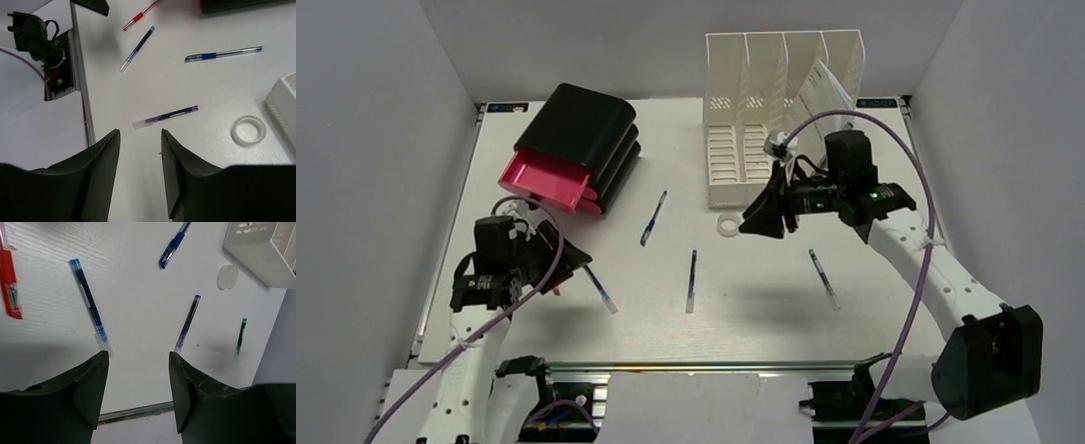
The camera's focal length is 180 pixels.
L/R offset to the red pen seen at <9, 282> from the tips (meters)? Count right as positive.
-0.126
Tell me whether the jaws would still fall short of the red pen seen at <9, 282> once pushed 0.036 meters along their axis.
Yes
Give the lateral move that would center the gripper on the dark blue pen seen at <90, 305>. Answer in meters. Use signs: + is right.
-0.064
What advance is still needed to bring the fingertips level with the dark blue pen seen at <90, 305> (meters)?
0.092
